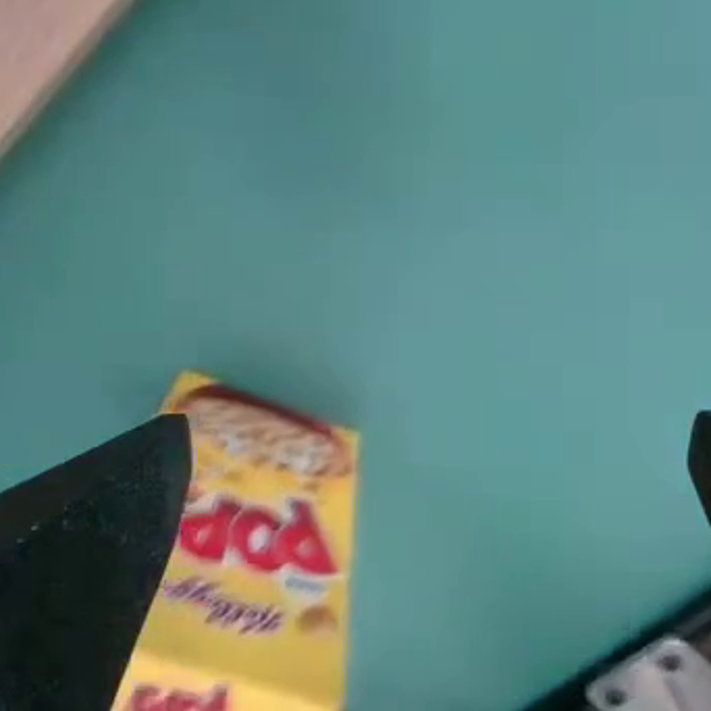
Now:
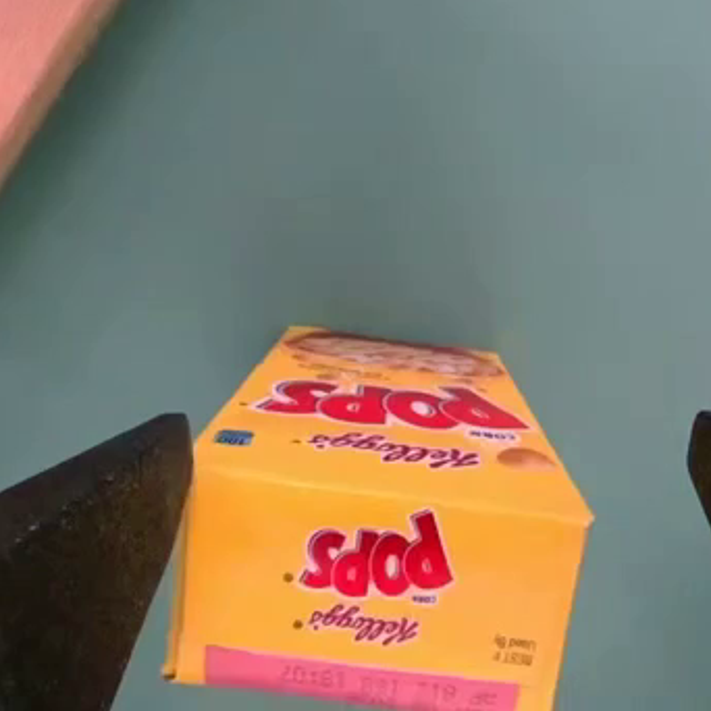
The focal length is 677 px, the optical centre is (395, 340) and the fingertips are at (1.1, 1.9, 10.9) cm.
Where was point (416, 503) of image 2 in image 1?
[216, 680]
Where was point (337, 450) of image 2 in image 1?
[174, 603]
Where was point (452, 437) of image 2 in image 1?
[270, 587]
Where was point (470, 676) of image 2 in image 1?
out of view
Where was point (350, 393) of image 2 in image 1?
[206, 510]
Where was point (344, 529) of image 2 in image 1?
[162, 685]
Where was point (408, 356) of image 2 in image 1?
[274, 438]
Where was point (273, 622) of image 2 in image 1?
out of view
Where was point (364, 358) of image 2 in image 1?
[235, 442]
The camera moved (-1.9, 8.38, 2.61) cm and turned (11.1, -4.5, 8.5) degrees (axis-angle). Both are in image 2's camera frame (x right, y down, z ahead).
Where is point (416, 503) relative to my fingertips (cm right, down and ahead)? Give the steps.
In image 1: (216, 680)
Lens distortion: small
Without the rotation = (216, 680) rotated by (-11.1, 4.5, -8.5) degrees = (320, 880)
Shift in y = 880 - 503 = 377 px
Pixels from centre = 880 - 340 = 540 px
Depth = (focal length · move down - pixels from centre · move ahead) / shift = (677 · 8.38 - 540 · 2.61) / 377 = (5673.26 - 1409.4) / 377 = 4263.86 / 377 = 11.3 cm
Right of the camera = (x - centre x) · depth / focal length = (416 - 395) · 11.3 / 677 = 0.4 cm
Down from the camera = (y - centre y) · depth / focal length = (503 - 340) · 11.3 / 677 = 2.7 cm
Offset = (right, down, depth) - fingertips = (0.4, 2.7, 11.3) - (1.1, 1.9, 10.9) = (-0.7, 0.8, 0.4) cm
Between the fingers? yes
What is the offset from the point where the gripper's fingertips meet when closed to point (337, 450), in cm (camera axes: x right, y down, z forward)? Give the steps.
In image 1: (174, 603)
Lens distortion: small
Without the rotation = (174, 603) rotated by (-11.1, 4.5, -8.5) degrees = (266, 790)
Shift in y = 790 - 450 = 340 px
Pixels from centre = 790 - 340 = 450 px
Depth = (focal length · move down - pixels from centre · move ahead) / shift = (677 · 8.38 - 450 · 2.61) / 340 = (5673.26 - 1174.5) / 340 = 4498.76 / 340 = 13.2 cm
Right of the camera = (x - centre x) · depth / focal length = (337 - 395) · 13.2 / 677 = -1.1 cm
Down from the camera = (y - centre y) · depth / focal length = (450 - 340) · 13.2 / 677 = 2.1 cm
Offset = (right, down, depth) - fingertips = (-1.1, 2.1, 13.2) - (1.1, 1.9, 10.9) = (-2.2, 0.2, 2.3) cm
Between the fingers? no
